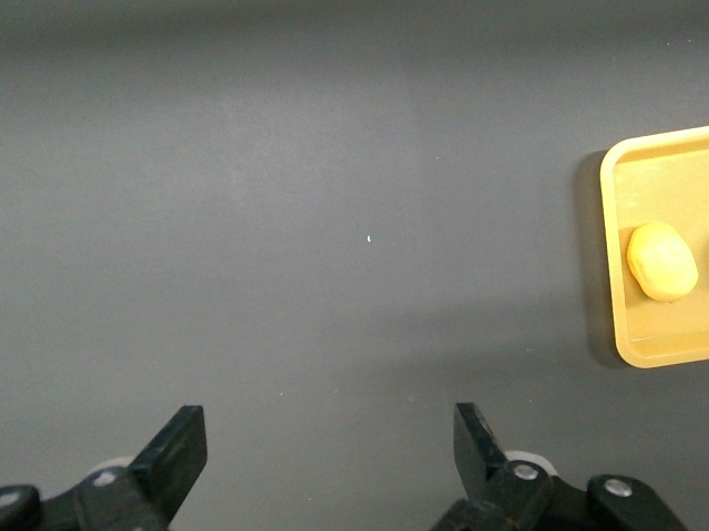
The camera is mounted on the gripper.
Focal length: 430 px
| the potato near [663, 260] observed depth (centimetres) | 44.1 |
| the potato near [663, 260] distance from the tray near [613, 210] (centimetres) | 7.6 |
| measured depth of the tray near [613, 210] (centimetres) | 48.2 |
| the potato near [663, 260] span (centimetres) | 8.5 |
